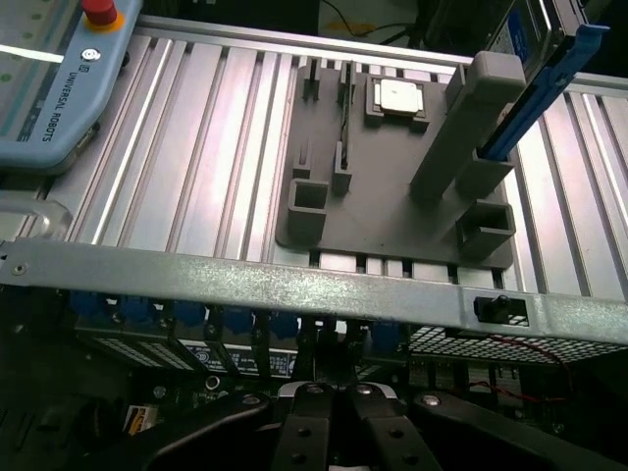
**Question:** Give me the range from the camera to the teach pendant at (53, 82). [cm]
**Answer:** 34.8 cm

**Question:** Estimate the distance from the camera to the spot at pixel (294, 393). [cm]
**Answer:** 11.1 cm

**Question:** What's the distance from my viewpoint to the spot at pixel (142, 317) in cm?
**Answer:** 15.6 cm

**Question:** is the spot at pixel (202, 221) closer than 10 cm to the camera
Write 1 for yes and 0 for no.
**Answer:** 0

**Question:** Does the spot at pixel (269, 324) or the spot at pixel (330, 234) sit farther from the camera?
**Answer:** the spot at pixel (330, 234)

